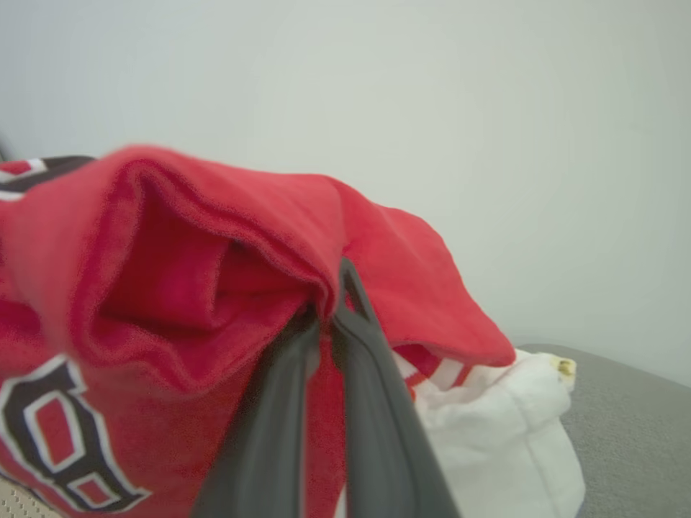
The camera sees pixel x=360, y=133 at a depth of 523 mm.
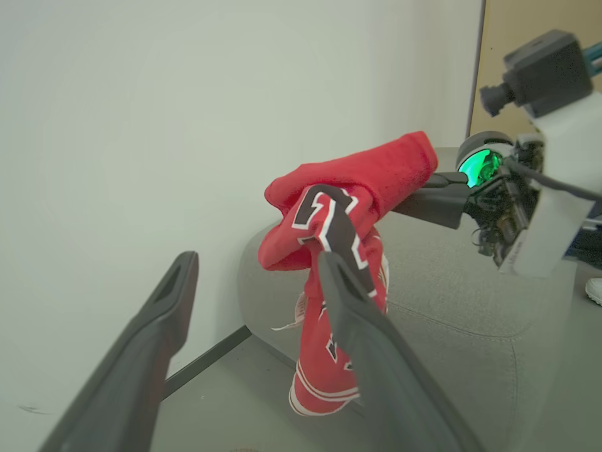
The camera sees the jersey at pixel x=347, y=188 at a depth of 206 mm.
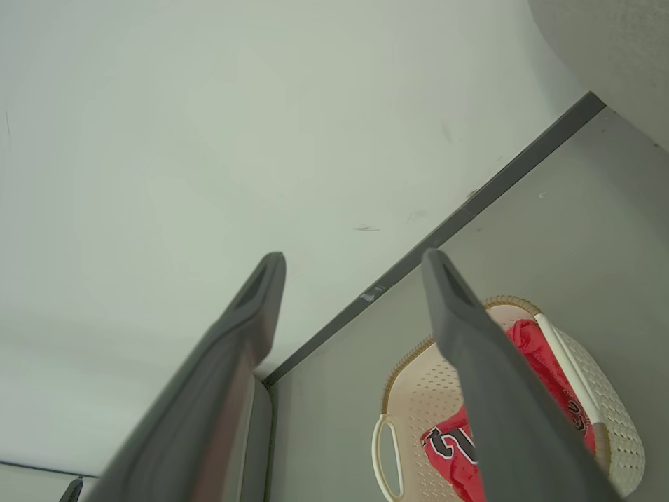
The camera sees the basket at pixel x=426, y=392 at a depth of 561 mm.
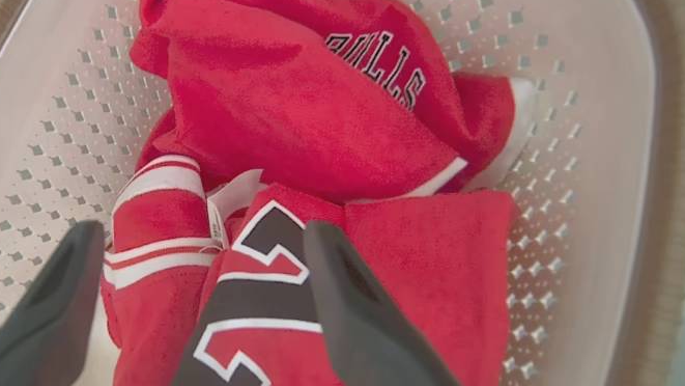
The camera sees the shorts at pixel x=300, y=95 at a depth of 196 mm.
